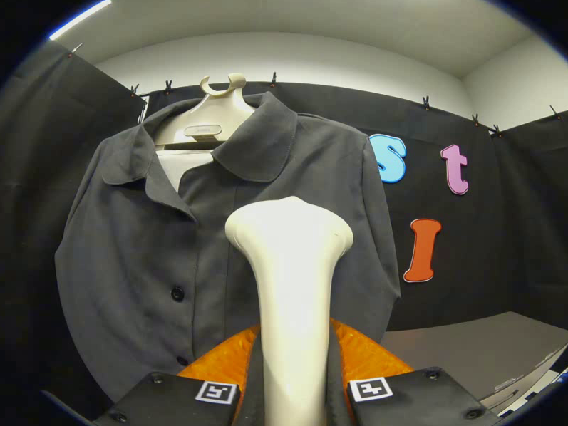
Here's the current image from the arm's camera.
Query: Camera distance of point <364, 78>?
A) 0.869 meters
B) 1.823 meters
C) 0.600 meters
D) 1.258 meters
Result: D) 1.258 meters
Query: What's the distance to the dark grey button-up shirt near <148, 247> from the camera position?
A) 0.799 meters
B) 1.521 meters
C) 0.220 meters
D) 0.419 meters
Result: C) 0.220 meters
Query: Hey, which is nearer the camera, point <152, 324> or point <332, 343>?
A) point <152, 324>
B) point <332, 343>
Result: B) point <332, 343>
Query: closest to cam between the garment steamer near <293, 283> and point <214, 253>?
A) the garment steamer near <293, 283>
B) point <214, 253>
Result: A) the garment steamer near <293, 283>
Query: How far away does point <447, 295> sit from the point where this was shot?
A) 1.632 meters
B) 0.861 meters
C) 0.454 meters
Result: B) 0.861 meters
